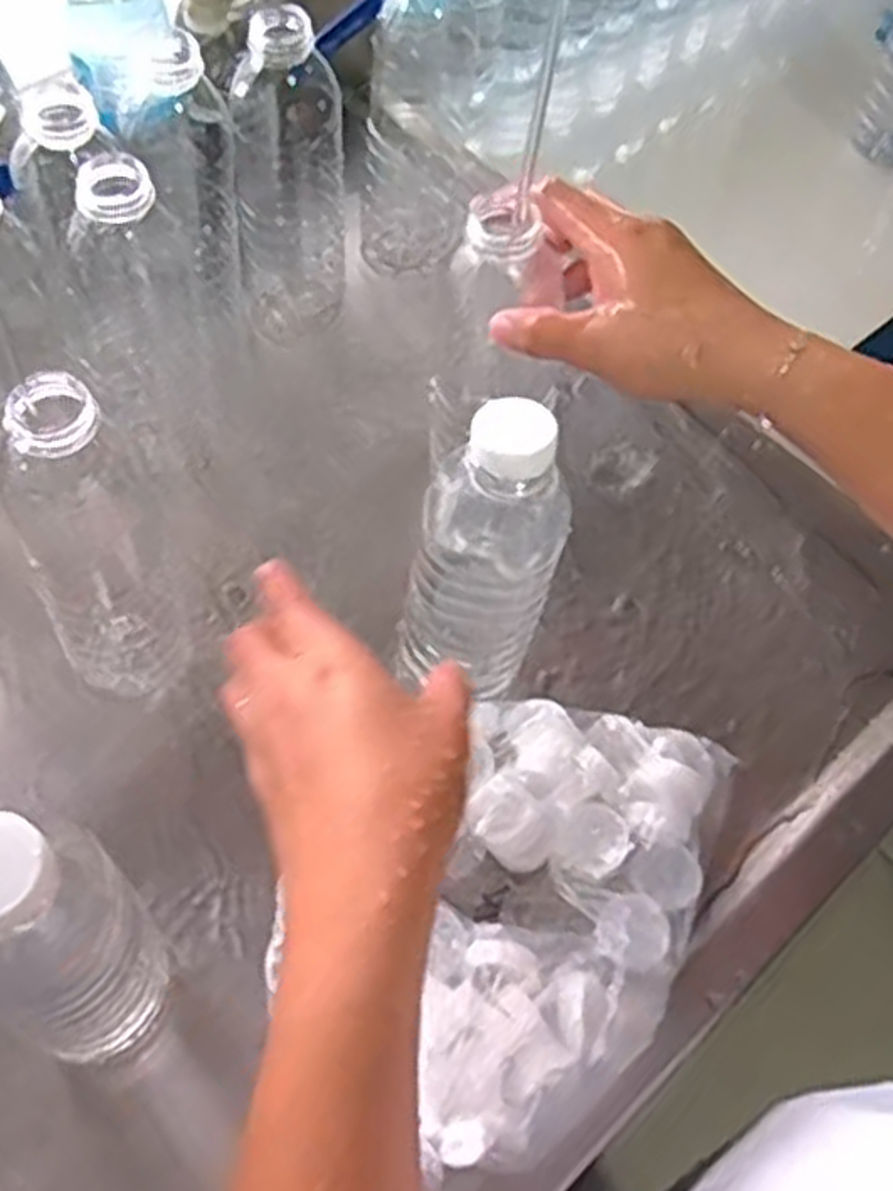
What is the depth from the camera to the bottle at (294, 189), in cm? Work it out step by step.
Opposite edges: (275, 4), (300, 331)
True size across the line of sight ≈ 19.0 cm
Size in the image = √((300 − 275)² + (331 − 4)²) = 328 px
Focal length ≈ 1080 px
Depth = focal length × true size / size in the image = 1080 × 19.0 / 328 = 62.6 cm
